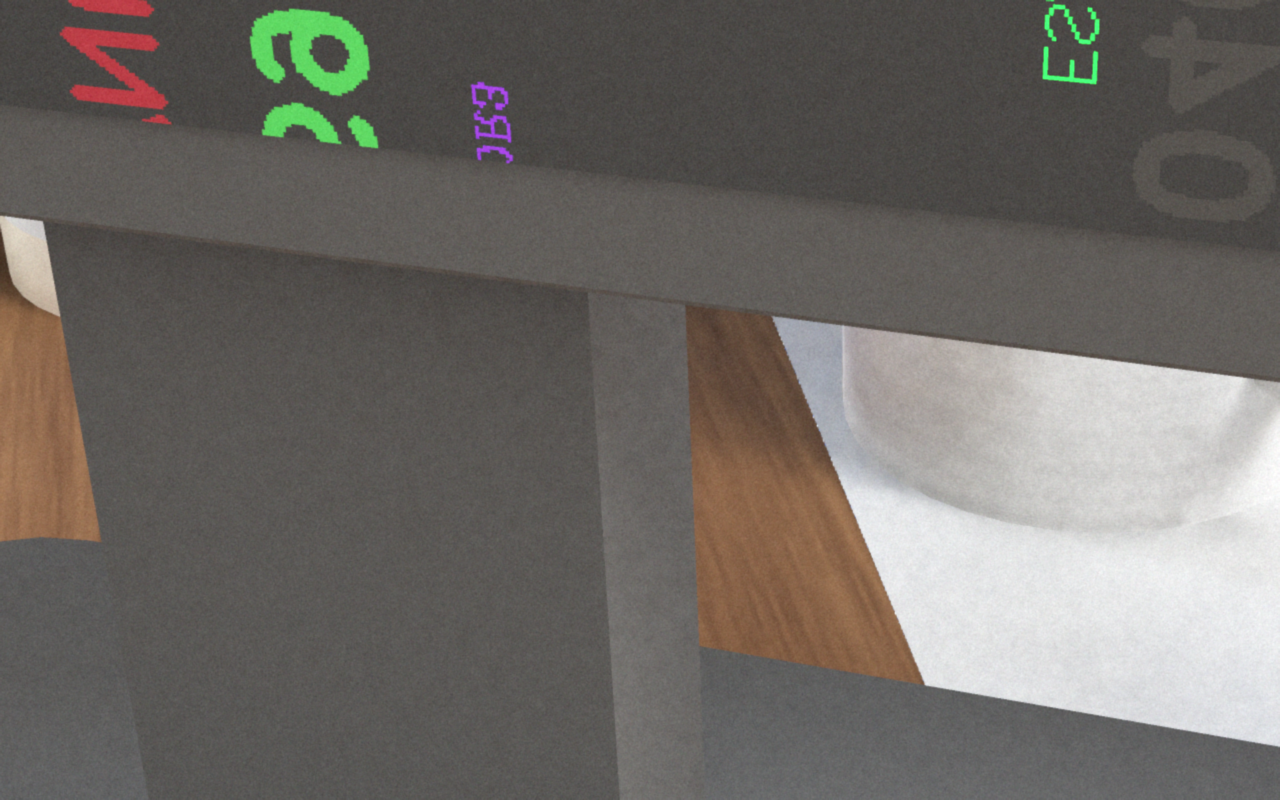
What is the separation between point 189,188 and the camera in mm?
223

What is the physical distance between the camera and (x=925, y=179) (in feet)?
0.649

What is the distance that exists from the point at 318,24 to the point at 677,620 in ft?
0.272

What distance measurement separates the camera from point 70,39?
219mm

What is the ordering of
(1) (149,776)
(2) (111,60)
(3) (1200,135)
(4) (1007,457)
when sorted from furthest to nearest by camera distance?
1. (4) (1007,457)
2. (1) (149,776)
3. (2) (111,60)
4. (3) (1200,135)

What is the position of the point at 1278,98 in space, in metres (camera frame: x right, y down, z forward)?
(0.046, -0.022, 0.185)

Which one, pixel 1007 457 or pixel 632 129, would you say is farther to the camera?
pixel 1007 457

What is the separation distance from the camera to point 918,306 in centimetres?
20.4

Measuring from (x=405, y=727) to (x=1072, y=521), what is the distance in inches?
5.86

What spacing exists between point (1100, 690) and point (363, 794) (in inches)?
4.78

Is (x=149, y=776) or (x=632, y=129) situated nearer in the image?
(x=632, y=129)

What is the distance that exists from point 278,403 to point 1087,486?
6.52 inches

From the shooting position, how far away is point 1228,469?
378mm

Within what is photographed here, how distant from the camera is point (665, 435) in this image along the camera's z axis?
25.3cm

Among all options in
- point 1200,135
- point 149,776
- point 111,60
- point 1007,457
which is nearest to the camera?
point 1200,135

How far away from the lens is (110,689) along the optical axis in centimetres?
34.1

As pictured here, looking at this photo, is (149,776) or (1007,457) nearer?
(149,776)

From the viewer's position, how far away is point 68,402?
0.427m

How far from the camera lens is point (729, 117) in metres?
0.201

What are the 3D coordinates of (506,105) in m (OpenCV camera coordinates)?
(-0.011, -0.024, 0.207)

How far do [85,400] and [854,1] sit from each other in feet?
0.319

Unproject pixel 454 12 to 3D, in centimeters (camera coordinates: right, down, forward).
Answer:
(-1.5, -3.1, 20.5)
